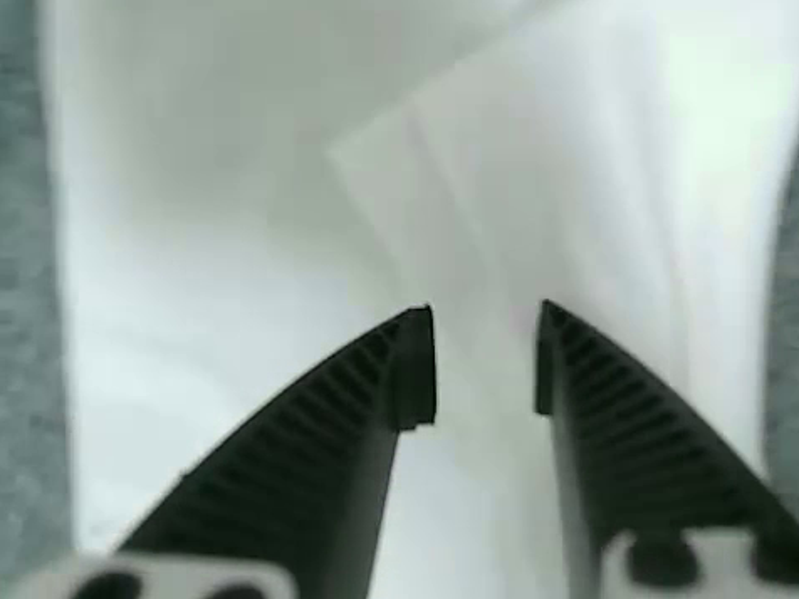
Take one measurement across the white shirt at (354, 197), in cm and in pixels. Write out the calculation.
Real span ≈ 14.8 cm
Endpoints: (56, 197), (779, 197)
Span in pixels = 779 - 56 = 723 px
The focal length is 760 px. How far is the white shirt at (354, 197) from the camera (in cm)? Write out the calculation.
Distance from the camera = focal length × real span / span in pixels = 760 × 14.8 / 723 = 15.6 cm
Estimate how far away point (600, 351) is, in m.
0.119
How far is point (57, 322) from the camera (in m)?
0.169
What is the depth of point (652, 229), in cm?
13.8
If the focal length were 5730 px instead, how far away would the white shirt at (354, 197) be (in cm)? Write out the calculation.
Distance from the camera = focal length × real span / span in pixels = 5730 × 14.8 / 723 = 117.3 cm
